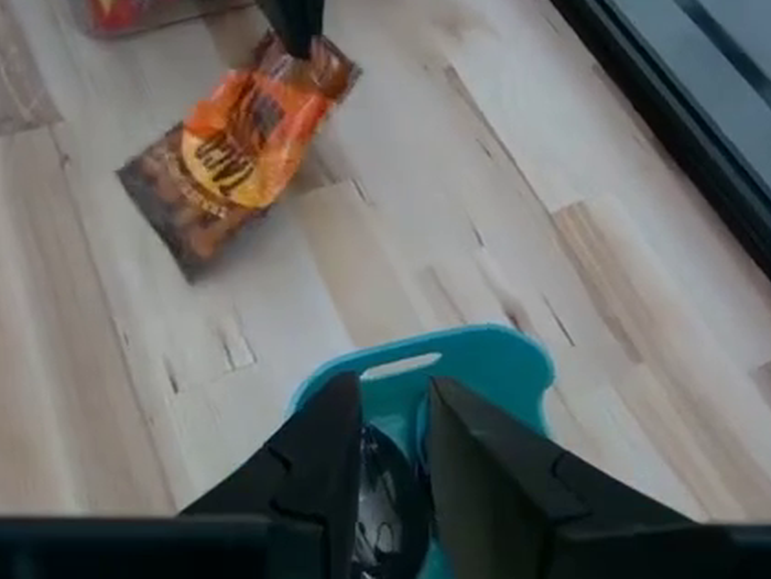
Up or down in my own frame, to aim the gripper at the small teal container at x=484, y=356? In the end effector's frame, pointing straight at the small teal container at x=484, y=356 requires the gripper to move down.
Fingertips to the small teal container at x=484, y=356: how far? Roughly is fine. The distance from the fingertips to the small teal container at x=484, y=356 is 129 mm.
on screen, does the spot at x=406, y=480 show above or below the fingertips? The spot at x=406, y=480 appears below the fingertips in the shot.
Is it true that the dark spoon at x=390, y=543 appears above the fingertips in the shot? No.
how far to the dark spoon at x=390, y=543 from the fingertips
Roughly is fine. Distance from the claw tips to the dark spoon at x=390, y=543 is estimated at 142 mm.
